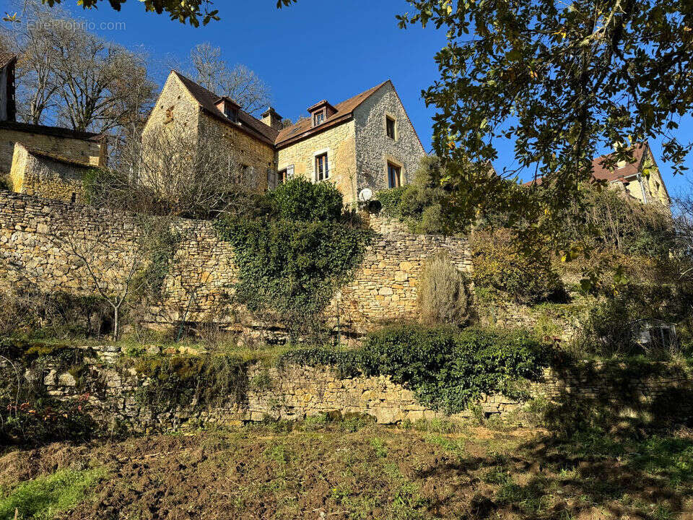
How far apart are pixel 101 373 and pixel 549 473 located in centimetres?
717

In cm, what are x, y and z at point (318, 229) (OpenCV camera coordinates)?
(-74, -82, 1089)

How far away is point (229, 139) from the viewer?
54.4 ft

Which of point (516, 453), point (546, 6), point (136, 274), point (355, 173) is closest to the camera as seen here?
point (546, 6)

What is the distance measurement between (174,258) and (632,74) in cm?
989

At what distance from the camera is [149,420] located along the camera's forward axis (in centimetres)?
688

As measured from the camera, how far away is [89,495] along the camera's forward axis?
193 inches

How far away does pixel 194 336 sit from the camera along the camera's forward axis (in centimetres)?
979

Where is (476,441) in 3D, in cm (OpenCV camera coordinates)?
(223, 311, 696)

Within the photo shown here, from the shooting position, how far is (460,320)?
962cm

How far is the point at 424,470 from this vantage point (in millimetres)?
5766

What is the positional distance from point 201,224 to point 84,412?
5598 millimetres

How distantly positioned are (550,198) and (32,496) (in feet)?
22.8

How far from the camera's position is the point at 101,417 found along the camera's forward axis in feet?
21.7

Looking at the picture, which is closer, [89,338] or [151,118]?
[89,338]

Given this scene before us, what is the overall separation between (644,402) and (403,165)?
13.2m

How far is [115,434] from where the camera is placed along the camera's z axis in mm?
6566

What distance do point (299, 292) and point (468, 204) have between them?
6.53m

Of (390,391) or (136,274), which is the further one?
(136,274)

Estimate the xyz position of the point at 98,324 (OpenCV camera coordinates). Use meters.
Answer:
(-5.45, 1.42, 8.95)

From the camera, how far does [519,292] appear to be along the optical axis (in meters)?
10.2

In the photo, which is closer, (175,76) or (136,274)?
(136,274)

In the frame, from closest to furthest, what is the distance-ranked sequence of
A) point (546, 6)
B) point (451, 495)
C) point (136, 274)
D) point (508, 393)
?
point (546, 6) < point (451, 495) < point (508, 393) < point (136, 274)
